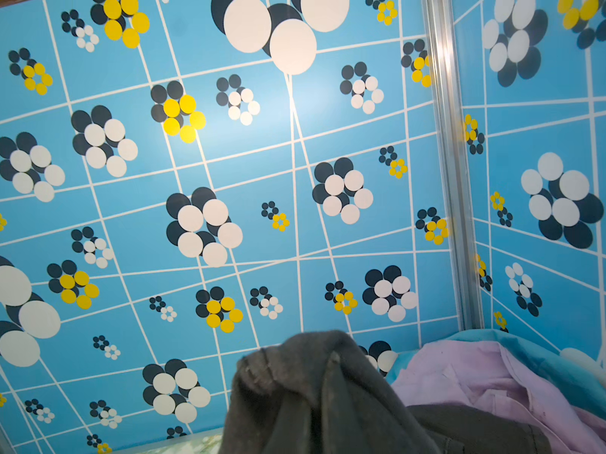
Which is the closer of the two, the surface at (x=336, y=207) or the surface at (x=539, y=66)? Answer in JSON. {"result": "surface at (x=539, y=66)"}
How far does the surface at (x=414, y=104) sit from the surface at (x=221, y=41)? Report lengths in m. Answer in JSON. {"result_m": 0.396}
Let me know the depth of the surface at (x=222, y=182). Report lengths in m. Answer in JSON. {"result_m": 0.543}
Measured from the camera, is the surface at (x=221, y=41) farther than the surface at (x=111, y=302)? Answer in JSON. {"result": false}
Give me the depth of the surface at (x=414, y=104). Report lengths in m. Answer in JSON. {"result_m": 0.497}
